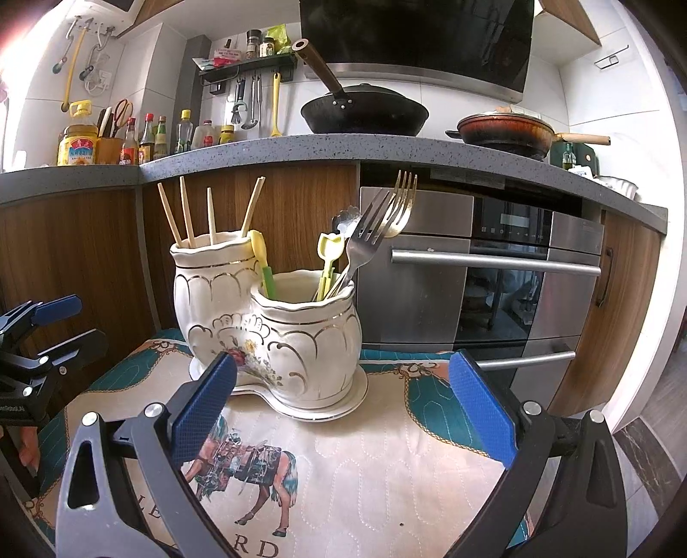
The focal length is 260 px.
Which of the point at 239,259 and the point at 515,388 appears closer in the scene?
the point at 239,259

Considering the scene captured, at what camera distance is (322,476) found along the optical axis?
0.155 m

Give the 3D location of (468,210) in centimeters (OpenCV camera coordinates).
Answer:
(22.1, -12.4, 40.8)

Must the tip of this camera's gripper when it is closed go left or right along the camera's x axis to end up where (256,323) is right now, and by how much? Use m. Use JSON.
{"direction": "left", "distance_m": 0.063}

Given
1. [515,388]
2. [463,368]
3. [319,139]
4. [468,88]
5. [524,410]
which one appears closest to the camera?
[524,410]

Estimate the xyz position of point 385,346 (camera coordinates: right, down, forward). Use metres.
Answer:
(0.088, 0.126, 0.502)

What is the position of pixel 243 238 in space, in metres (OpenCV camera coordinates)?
(-0.079, -0.035, 0.203)

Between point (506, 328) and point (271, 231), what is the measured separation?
0.507 meters

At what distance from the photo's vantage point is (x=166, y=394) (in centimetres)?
21.8

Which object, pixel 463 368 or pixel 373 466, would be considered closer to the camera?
pixel 463 368

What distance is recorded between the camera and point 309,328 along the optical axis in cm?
17.5

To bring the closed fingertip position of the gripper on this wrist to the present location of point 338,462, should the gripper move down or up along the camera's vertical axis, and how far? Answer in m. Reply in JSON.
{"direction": "down", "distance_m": 0.102}

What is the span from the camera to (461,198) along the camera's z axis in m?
0.403

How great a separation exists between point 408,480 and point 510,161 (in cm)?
46.9

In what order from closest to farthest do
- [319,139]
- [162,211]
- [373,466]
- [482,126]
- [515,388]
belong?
[373,466] < [319,139] < [162,211] < [515,388] < [482,126]

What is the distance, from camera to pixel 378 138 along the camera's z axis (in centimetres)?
36.1

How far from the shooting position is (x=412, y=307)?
472 mm

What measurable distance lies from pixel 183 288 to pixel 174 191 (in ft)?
1.221

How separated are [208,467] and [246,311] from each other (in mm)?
134

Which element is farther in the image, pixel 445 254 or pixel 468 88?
pixel 468 88

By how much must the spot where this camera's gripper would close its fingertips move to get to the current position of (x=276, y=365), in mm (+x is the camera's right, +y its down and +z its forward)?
(-47, 23, 50)

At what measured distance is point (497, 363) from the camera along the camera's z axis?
44.9 centimetres

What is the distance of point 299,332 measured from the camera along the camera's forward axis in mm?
174

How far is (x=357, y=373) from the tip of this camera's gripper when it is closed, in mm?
124

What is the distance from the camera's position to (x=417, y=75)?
2.437ft

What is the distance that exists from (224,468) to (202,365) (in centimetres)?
10.5

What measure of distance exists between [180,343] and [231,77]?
3.467 feet
